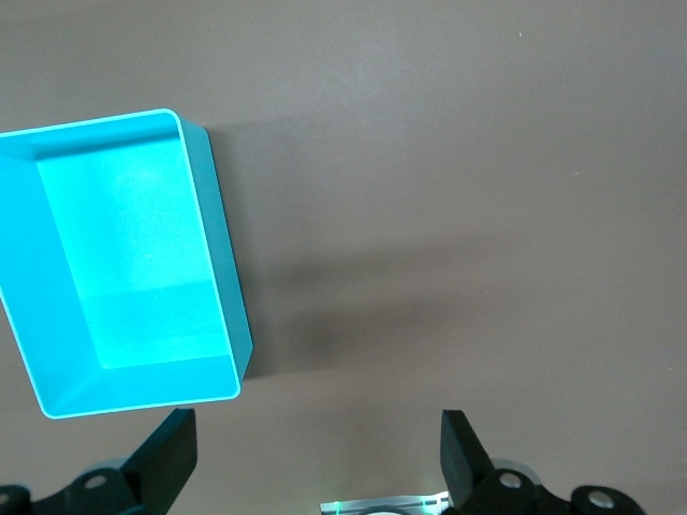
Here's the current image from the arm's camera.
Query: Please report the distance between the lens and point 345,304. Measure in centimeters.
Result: Around 55.0 centimeters.
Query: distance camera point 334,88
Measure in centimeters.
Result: 48.7 centimeters.
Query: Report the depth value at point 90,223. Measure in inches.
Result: Estimated at 20.8 inches.
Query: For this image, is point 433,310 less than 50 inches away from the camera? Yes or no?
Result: Yes
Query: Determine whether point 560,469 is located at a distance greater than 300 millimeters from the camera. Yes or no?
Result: Yes
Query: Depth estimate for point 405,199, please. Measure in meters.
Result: It's 0.515 meters away.
